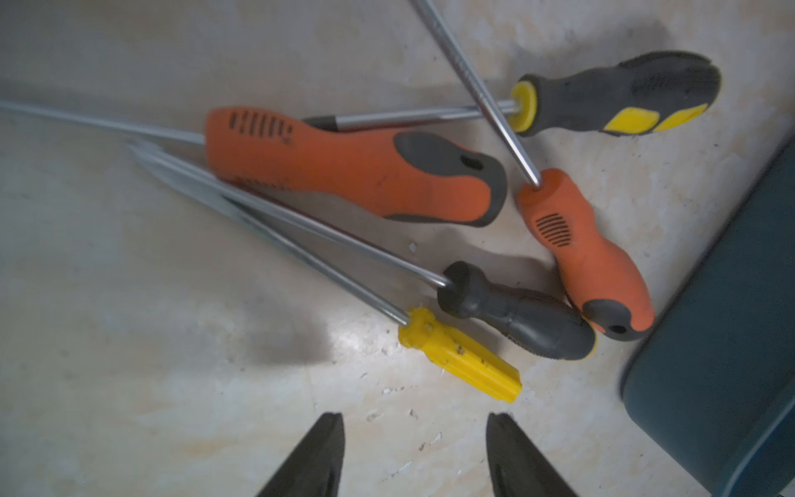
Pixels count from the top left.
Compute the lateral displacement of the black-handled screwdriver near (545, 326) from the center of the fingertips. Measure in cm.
5.8 centimetres right
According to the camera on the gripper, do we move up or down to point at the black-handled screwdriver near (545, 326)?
up
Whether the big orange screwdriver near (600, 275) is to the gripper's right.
yes
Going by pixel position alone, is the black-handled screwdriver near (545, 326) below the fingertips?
no
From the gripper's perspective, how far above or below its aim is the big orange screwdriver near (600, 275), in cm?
3.1 centimetres up
